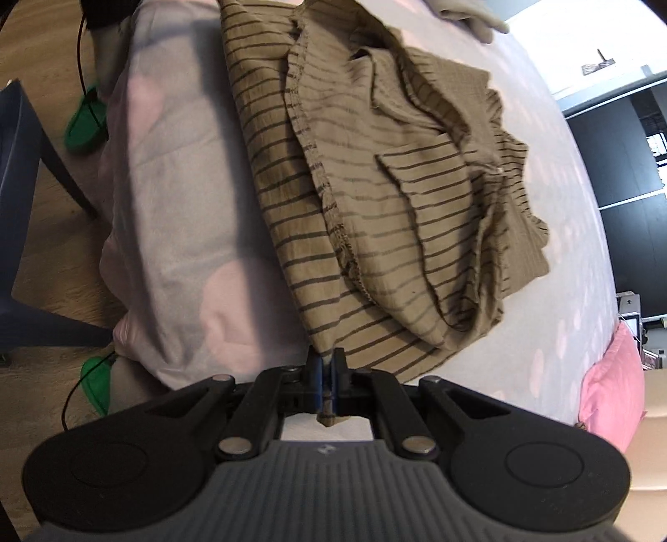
the spot at [182, 118] or the spot at [412, 437] farther away: spot at [182, 118]
the spot at [306, 287] depth (from camera) (inches): 5.3
3D distance between the spot at [182, 118] and the spot at [272, 34] (inches): 3.0
the spot at [568, 300] camera distance (inches): 19.0
the spot at [262, 350] range from camera (inches): 6.6
